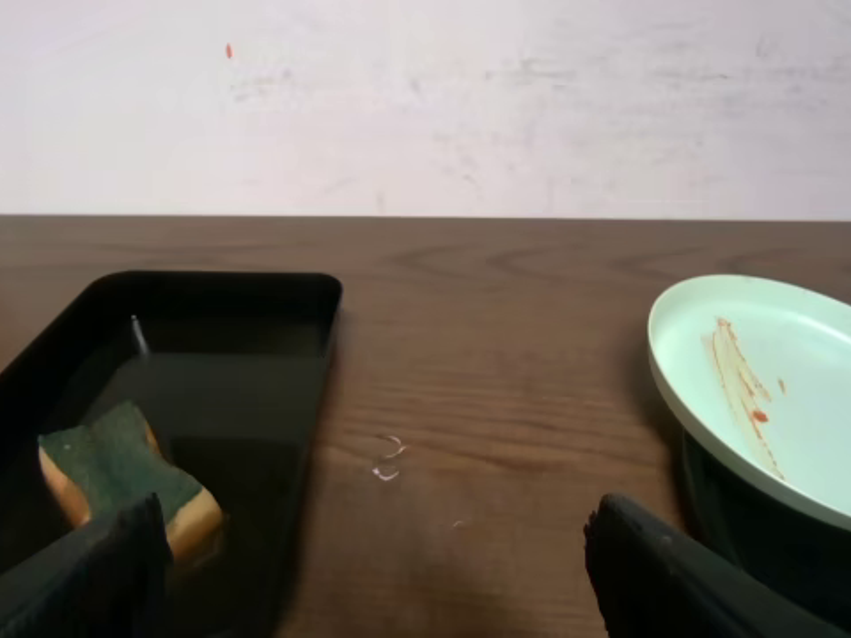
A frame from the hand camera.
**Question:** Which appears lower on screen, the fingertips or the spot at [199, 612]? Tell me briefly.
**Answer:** The spot at [199, 612] is lower in the camera image.

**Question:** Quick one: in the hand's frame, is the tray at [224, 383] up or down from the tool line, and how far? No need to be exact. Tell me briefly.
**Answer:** You'd move 0.13 m down.

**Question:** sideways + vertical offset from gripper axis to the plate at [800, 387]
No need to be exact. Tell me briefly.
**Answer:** Move 0.25 m right and 0.11 m down.

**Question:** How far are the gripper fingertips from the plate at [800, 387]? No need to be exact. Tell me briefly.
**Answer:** About 0.35 m.

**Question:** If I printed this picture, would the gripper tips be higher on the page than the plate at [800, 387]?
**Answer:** No.

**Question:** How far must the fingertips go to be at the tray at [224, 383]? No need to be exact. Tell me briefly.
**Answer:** Distance is 0.30 m.

